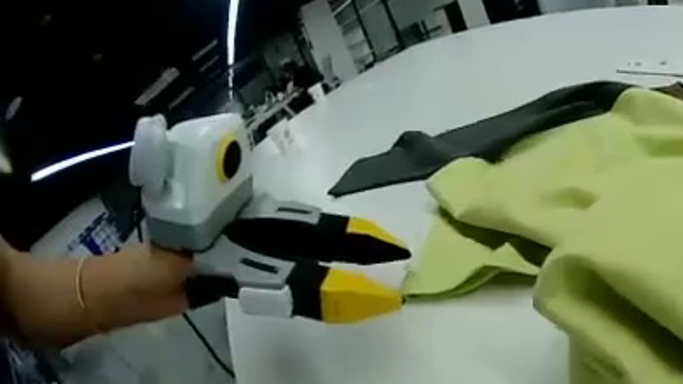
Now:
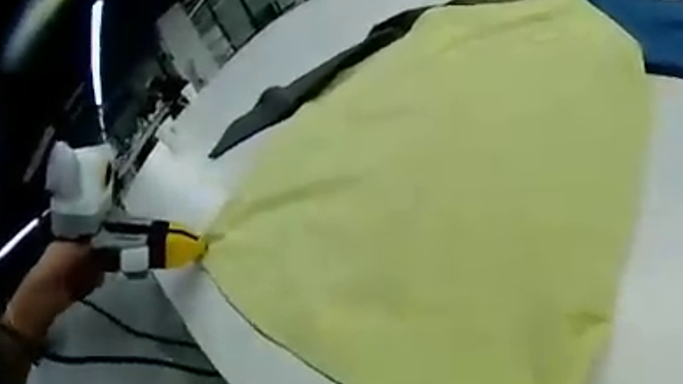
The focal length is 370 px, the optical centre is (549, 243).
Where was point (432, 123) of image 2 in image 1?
hidden
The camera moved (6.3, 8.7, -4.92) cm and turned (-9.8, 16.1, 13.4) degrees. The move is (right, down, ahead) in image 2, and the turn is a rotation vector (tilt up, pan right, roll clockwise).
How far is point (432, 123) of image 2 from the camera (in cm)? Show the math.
Match in image 1: hidden, so can't triangulate
Estimated depth ≈ 23.1 cm
